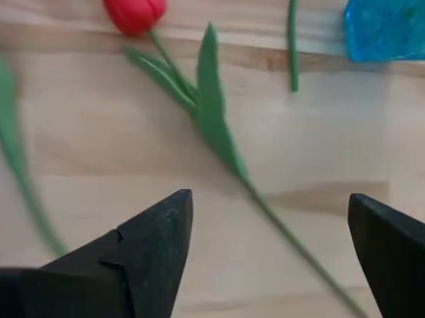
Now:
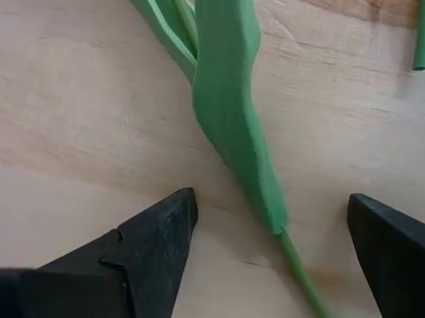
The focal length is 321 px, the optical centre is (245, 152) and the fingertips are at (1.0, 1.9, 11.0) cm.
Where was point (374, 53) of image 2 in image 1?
[273, 85]
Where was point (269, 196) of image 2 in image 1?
[239, 164]
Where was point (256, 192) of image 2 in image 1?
[233, 164]
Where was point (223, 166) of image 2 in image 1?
[213, 155]
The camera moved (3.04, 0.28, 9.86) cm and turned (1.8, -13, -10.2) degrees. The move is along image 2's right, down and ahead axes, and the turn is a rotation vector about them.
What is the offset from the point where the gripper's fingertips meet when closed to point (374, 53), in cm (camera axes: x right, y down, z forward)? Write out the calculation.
In image 1: (273, 85)
Lens distortion: small
Corrected for the turn = (273, 85) rotated by (-1.8, 13, 10.2) degrees = (360, 105)
Shift in y = 105 - 53 = 52 px
Pixels from centre = 105 - 152 = -47 px
Depth = (focal length * move down - pixels from centre * move ahead) / shift = (321 * 0.28 - (-47) * 9.86) / 52 = (89.88 - (-463.42)) / 52 = 553.3 / 52 = 10.6 cm
Right of the camera = (x - centre x) * depth / focal length = (374 - 245) * 10.6 / 321 = 4.3 cm
Down from the camera = (y - centre y) * depth / focal length = (53 - 152) * 10.6 / 321 = -3.3 cm
From the fingertips = (right, down, depth) - fingertips = (4.3, -3.3, 10.6) - (1.0, 1.9, 11.0) = (3.3, -5.2, -0.4) cm
Would the fingertips close on that exact spot? no
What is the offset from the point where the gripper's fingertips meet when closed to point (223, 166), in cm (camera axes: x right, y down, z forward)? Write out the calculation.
In image 1: (213, 155)
Lens distortion: small
Corrected for the turn = (213, 155) rotated by (-1.8, 13, 10.2) degrees = (285, 166)
Shift in x = 285 - 223 = 62 px
Pixels from centre = 285 - 245 = 40 px
Depth = (focal length * move right - pixels from centre * move ahead) / shift = (321 * 3.04 - 40 * 9.86) / 62 = (975.84 - 394.4) / 62 = 581.44 / 62 = 9.4 cm
Right of the camera = (x - centre x) * depth / focal length = (223 - 245) * 9.4 / 321 = -0.6 cm
Down from the camera = (y - centre y) * depth / focal length = (166 - 152) * 9.4 / 321 = 0.4 cm
From the fingertips = (right, down, depth) - fingertips = (-0.6, 0.4, 9.4) - (1.0, 1.9, 11.0) = (-1.6, -1.5, -1.6) cm
Would the fingertips close on that exact spot? no
